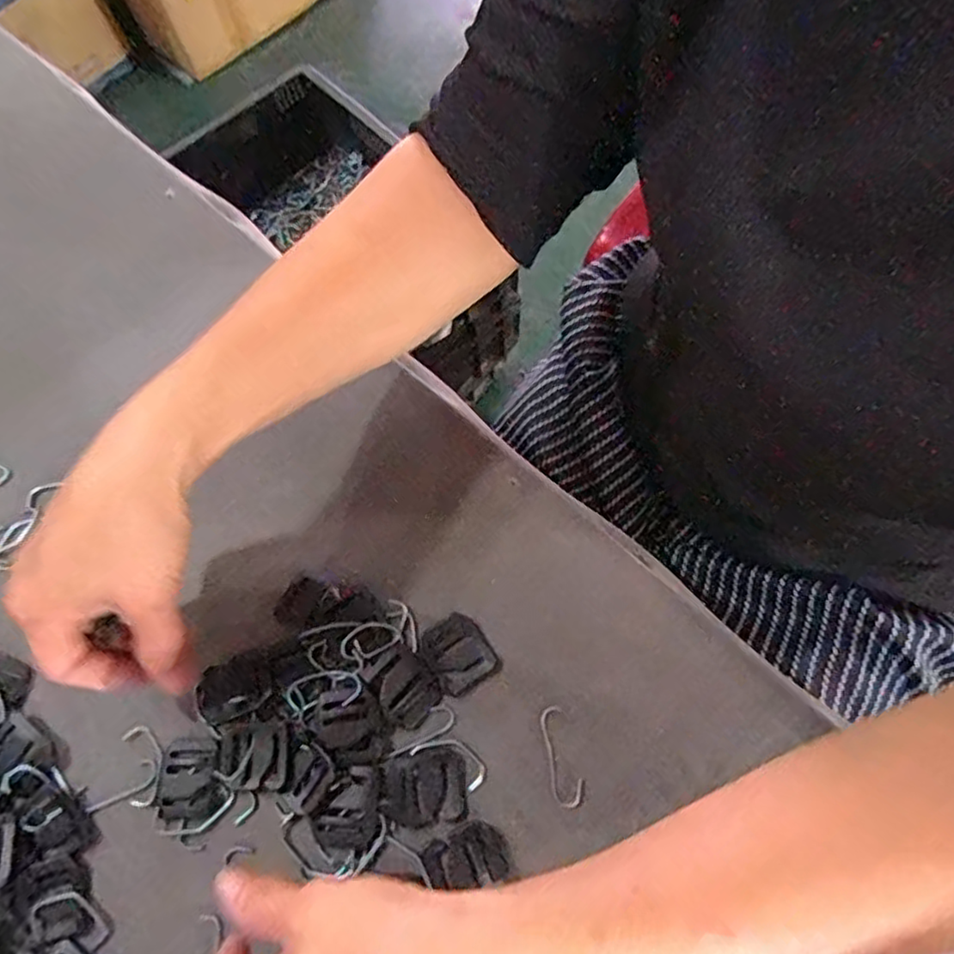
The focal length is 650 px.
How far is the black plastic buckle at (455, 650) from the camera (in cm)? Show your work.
Endpoints: (436, 622), (477, 686)
True size ≈ 3.9 cm
Size in pixels = √((477 - 436)² + (686 - 622)²) = 76 px
Depth = focal length × true size / size in pixels = 650 × 3.9 / 76 = 33.4 cm
